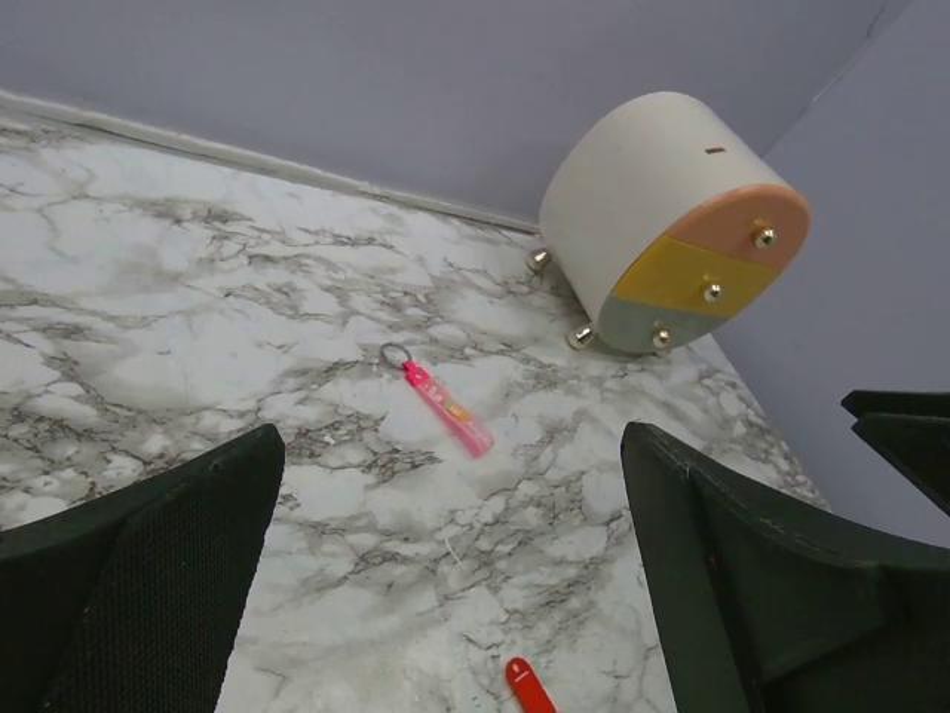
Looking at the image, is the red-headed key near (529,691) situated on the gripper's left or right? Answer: Should be right.
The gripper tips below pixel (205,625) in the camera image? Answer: No.
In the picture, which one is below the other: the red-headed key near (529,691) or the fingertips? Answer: The red-headed key near (529,691) appears below the fingertips in the picture.
